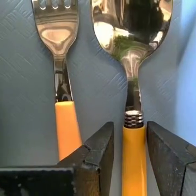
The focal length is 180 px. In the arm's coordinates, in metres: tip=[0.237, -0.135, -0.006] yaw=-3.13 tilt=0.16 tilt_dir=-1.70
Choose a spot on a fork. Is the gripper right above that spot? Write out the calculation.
Fork: at (59, 60)
Where the gripper would land: (132, 128)
Error right in the image ≈ -0.042 m
Error up in the image ≈ 0.040 m
Image right, in the arm's axes = (cos(yaw), sin(yaw)) = (cos(-3.13), sin(-3.13)) = (-1.000, -0.012)
Image up, in the arm's axes = (-sin(yaw), cos(yaw)) = (0.012, -1.000)
Move = error right × image right + error up × image up = -0.042 × (-1.000, -0.012) + 0.040 × (0.012, -1.000) = (0.042, -0.039) m
Target = tip + move = (0.237, -0.135) + (0.042, -0.039) = (0.279, -0.174) m
Length of the move = √(0.042² + (-0.039)²) = 0.057 m
Lined up (within 0.02 m)? 0.057 ≥ 0.02, so no
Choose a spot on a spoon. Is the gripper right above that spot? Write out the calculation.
Spoon: at (129, 49)
Where the gripper would land: (132, 128)
Error right in the image ≈ -0.002 m
Error up in the image ≈ 0.047 m
Image right, in the arm's axes = (cos(yaw), sin(yaw)) = (cos(-3.13), sin(-3.13)) = (-1.000, -0.012)
Image up, in the arm's axes = (-sin(yaw), cos(yaw)) = (0.012, -1.000)
Move = error right × image right + error up × image up = -0.002 × (-1.000, -0.012) + 0.047 × (0.012, -1.000) = (0.003, -0.047) m
Target = tip + move = (0.237, -0.135) + (0.003, -0.047) = (0.240, -0.182) m
Length of the move = √(0.003² + (-0.047)²) = 0.047 m
Lined up (within 0.02 m)? 0.047 ≥ 0.02, so no
